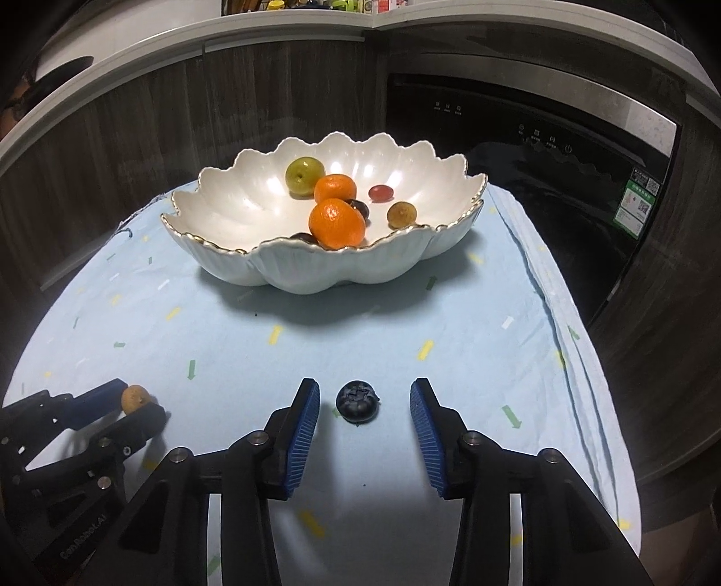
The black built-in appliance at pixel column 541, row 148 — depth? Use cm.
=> Approx. 29.4 centimeters
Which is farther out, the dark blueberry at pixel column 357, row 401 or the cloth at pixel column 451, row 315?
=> The cloth
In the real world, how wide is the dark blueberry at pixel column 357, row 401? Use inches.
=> Approx. 0.8 inches
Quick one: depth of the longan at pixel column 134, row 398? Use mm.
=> Approx. 115 millimeters
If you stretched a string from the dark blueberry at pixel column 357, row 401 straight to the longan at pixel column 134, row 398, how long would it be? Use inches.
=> Approx. 5.2 inches
